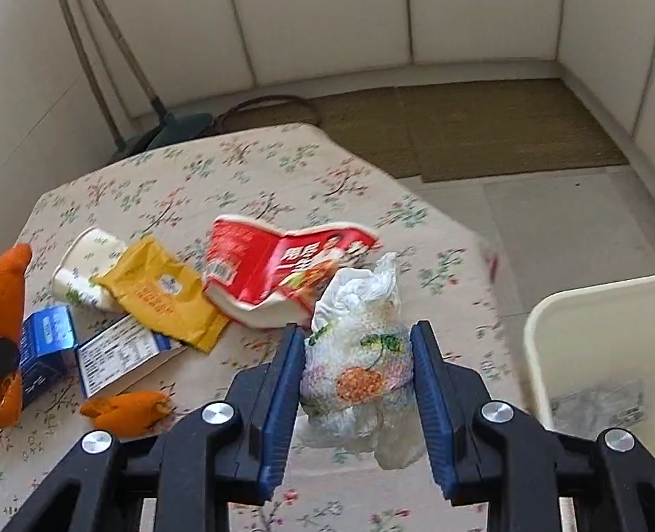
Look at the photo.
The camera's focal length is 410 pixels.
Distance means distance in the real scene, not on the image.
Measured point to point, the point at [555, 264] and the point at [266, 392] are 65.8 centimeters apart.
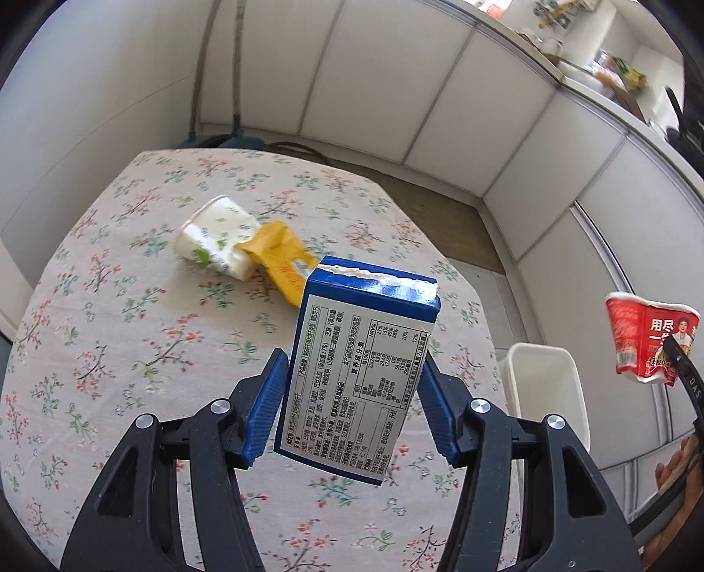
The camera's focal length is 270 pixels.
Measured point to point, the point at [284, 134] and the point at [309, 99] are 17.0 centimeters apart.
